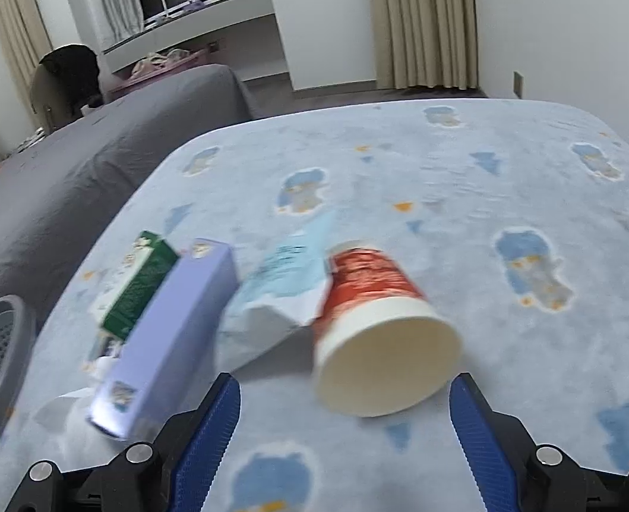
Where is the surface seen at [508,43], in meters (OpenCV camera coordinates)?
(0.695, -0.826, 1.064)

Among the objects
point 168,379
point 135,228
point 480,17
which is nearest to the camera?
point 168,379

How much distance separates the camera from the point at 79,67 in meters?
1.65

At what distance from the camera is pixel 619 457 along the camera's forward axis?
0.12m

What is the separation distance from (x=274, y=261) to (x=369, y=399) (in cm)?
8.8

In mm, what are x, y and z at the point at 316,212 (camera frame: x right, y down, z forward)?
(2, -40, 335)

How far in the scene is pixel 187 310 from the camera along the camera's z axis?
0.21m

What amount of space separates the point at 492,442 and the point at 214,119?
118.2 cm

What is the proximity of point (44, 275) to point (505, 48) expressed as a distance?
1583mm

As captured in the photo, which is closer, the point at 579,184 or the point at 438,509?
the point at 438,509

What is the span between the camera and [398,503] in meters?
0.14

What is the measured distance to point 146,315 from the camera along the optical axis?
21.1 cm

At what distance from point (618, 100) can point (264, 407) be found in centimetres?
76.3

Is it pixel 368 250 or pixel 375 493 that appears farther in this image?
pixel 368 250

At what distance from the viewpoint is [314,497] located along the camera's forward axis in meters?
0.15

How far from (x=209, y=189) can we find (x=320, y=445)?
1.097ft

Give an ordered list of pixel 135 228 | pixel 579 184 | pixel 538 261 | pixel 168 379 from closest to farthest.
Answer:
pixel 168 379 < pixel 538 261 < pixel 579 184 < pixel 135 228

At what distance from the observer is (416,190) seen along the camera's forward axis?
1.083 ft

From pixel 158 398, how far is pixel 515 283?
0.794 ft

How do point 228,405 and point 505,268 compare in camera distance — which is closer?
point 228,405

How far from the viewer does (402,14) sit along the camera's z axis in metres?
1.51

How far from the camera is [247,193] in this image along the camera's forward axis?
0.39 m

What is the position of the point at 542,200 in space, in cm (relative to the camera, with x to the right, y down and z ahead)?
(20.6, -5.7, 28.6)
